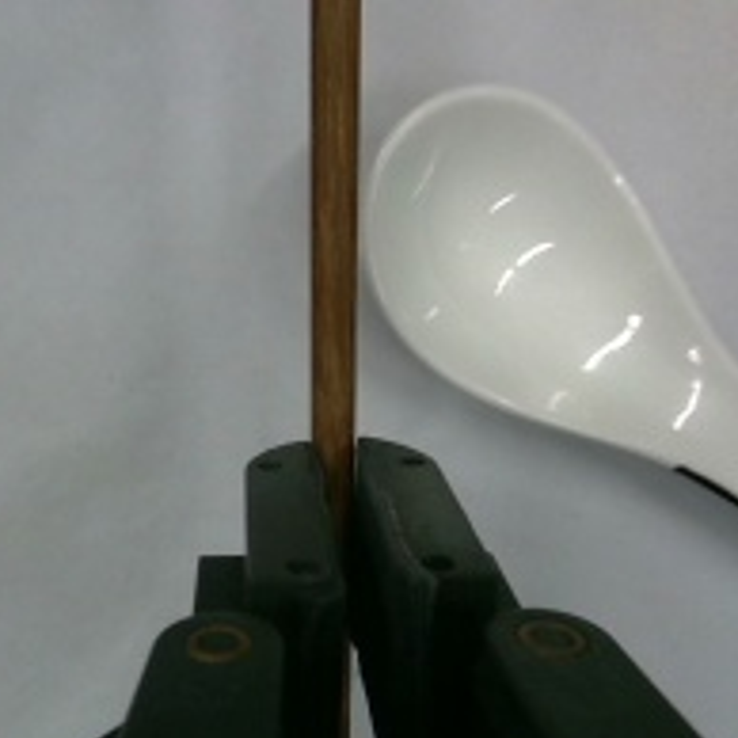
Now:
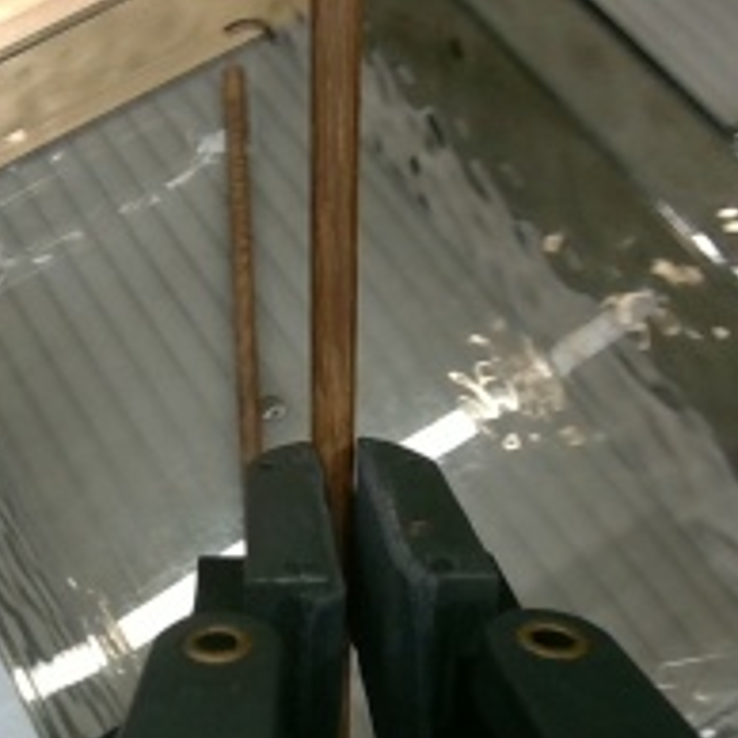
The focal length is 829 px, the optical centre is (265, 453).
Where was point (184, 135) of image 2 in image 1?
out of view
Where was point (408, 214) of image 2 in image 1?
out of view
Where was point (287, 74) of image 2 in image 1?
out of view
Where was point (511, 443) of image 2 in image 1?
out of view
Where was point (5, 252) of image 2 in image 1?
out of view
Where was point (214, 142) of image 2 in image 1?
out of view
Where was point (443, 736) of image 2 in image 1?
on the gripper
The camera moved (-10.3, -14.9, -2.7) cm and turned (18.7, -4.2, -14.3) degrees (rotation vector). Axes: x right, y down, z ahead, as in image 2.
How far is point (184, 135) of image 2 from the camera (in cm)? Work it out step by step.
Match in image 1: out of view, so can't triangulate
Depth by eye ≈ 26.7 cm
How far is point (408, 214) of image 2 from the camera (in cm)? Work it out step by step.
Match in image 1: out of view, so can't triangulate
Depth by eye ≈ 25.2 cm
